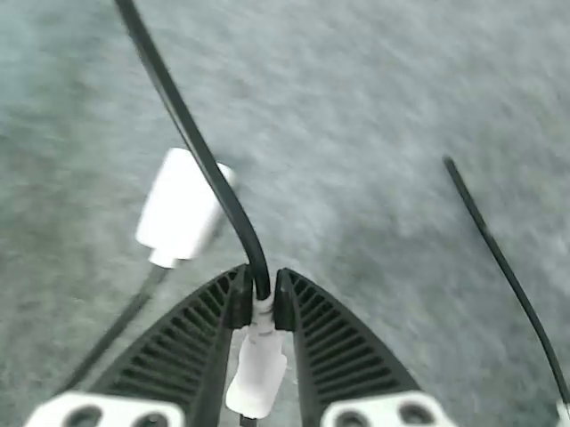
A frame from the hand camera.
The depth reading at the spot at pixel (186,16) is 233 mm.
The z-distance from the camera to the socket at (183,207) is 190 mm.
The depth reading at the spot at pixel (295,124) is 220 mm.
